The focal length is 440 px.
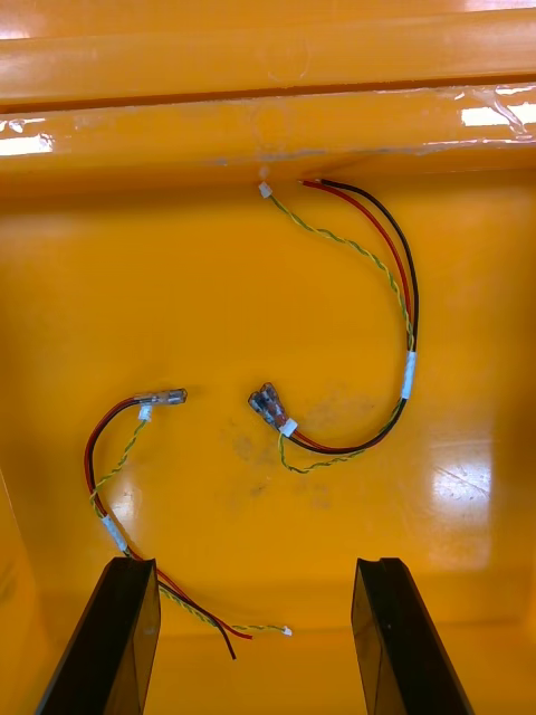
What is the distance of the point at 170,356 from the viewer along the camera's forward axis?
0.695 ft

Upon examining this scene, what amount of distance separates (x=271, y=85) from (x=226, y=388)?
135mm

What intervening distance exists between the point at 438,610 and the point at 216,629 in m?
0.14

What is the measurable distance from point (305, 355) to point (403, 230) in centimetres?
7.2

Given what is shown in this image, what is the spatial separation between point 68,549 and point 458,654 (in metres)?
0.24

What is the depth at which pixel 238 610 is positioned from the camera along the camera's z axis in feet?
0.88

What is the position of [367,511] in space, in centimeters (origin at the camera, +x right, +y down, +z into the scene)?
(6.1, 8.6, 24.5)

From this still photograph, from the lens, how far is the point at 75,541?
250 mm

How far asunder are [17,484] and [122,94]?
20.5 cm

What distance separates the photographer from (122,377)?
0.706 ft

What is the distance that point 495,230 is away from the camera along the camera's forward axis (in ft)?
0.64

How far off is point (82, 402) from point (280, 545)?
0.14m

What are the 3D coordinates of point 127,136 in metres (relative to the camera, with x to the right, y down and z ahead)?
(-0.037, -0.062, 0.122)

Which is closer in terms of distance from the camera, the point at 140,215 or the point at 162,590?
the point at 140,215

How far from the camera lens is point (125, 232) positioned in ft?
0.63

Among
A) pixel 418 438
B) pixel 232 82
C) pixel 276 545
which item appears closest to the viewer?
pixel 232 82

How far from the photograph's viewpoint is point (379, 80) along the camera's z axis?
11.8 cm

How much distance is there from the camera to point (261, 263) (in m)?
0.20

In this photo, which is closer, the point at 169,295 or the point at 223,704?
the point at 169,295

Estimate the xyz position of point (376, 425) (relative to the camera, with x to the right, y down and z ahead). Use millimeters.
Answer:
(61, 35, 227)

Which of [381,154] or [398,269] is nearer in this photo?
[381,154]

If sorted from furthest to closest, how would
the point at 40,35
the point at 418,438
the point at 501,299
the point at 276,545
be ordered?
the point at 276,545, the point at 418,438, the point at 501,299, the point at 40,35

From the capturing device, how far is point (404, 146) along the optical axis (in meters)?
0.12
